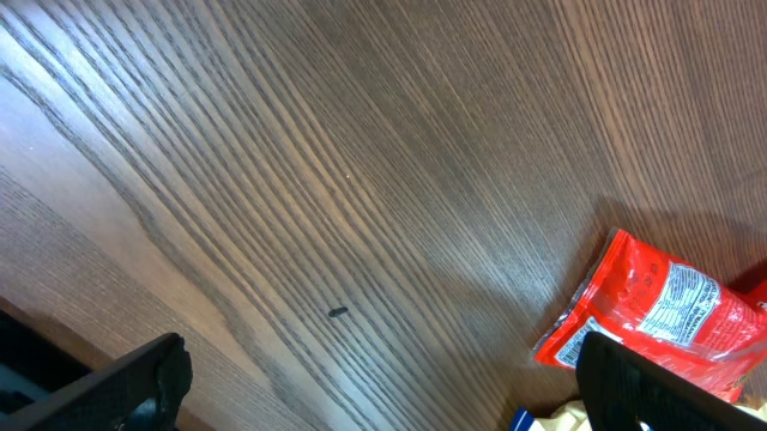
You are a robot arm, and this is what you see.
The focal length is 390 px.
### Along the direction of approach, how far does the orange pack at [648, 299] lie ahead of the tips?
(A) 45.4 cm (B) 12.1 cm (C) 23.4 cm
B

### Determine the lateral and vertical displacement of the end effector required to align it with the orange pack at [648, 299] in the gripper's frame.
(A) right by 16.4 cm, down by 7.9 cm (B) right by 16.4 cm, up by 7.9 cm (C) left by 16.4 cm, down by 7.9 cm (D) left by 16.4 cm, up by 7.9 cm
A

